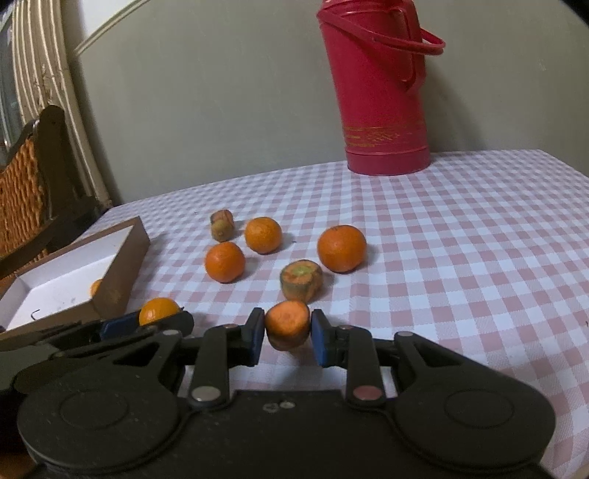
the orange carrot stub at column 288, row 324-to-pink checked tablecloth at column 460, row 257 depth gap: 0.07 m
estimated depth of the spot at pixel column 417, row 282: 0.19 m
proximity winner the spot at pixel column 447, row 398 vs the spot at pixel column 109, row 101: The spot at pixel column 447, row 398
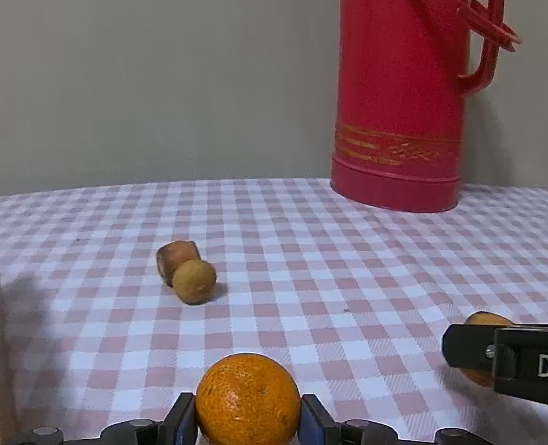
the spot at pixel column 511, row 306-to-tall red thermos at column 409, row 71 depth gap: 0.13 m
estimated depth of the spot at pixel column 32, row 260: 0.31 m
proximity winner the spot at pixel column 285, row 11 vs the small brownish round fruit at column 193, row 281: The small brownish round fruit at column 193, row 281
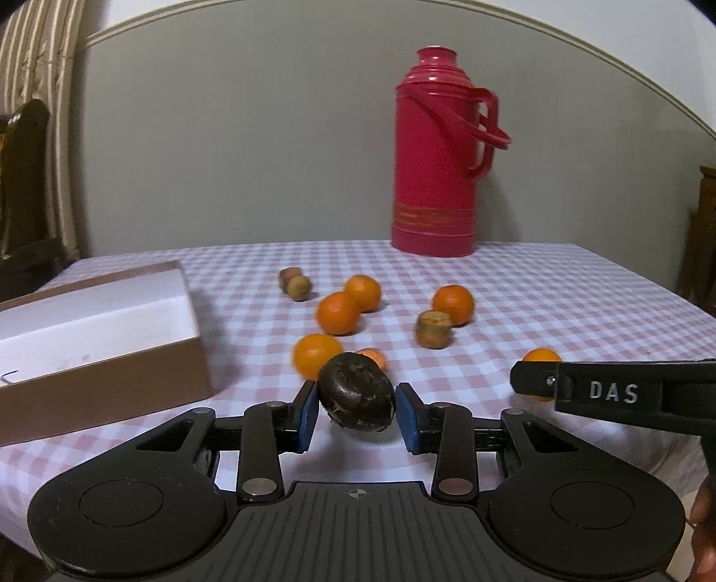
the dark round fruit at column 357, row 397-to-open cardboard box at column 90, row 340 depth gap: 0.11 m
estimated depth of the red flask at column 436, row 157: 0.46 m
proximity winner the spot at pixel column 543, row 158 vs the spot at pixel column 239, row 382: The spot at pixel column 239, row 382
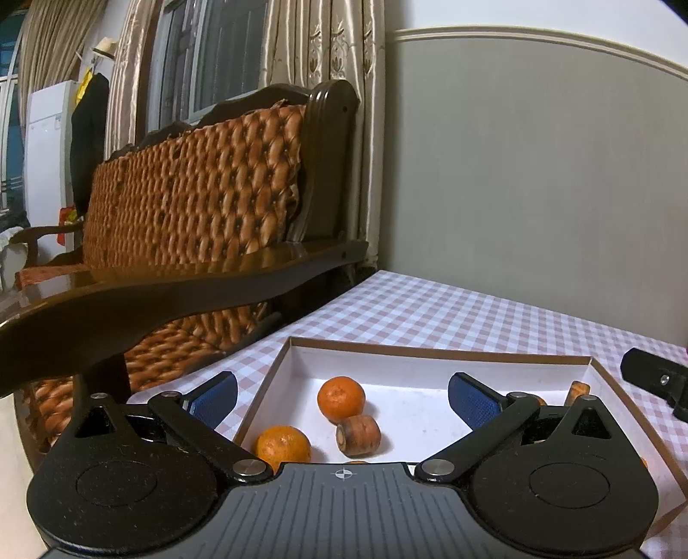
the shallow white cardboard box at column 431, row 357-to-wooden armchair at column 194, row 207 depth gap: 0.40 m
estimated depth of the spot at pixel column 500, row 201: 0.54 m
proximity winner the spot at pixel column 522, row 64 vs the spot at pixel column 201, row 335: The spot at pixel column 522, row 64
